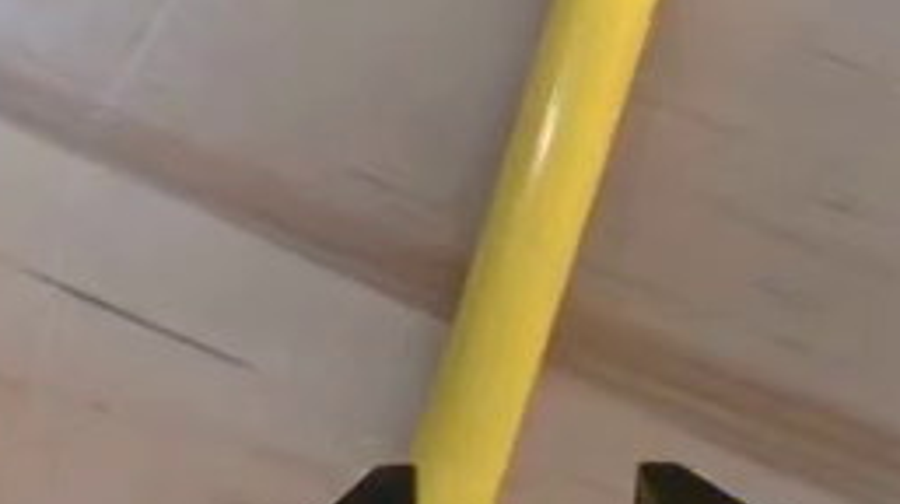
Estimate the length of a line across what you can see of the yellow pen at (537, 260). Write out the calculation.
True size ≈ 1.0 cm
Edge pixels: (478, 242), (571, 271)
Size in pixels = √((571 - 478)² + (271 - 242)²) = 97 px
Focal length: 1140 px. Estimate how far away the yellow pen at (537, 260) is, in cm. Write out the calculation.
Distance = focal length × true size / size in pixels = 1140 × 1.0 / 97 = 11.8 cm
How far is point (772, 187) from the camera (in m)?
0.12
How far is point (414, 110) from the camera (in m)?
0.12
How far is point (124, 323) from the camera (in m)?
0.13
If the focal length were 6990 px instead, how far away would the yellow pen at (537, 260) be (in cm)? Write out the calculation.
Distance = focal length × true size / size in pixels = 6990 × 1.0 / 97 = 72.1 cm
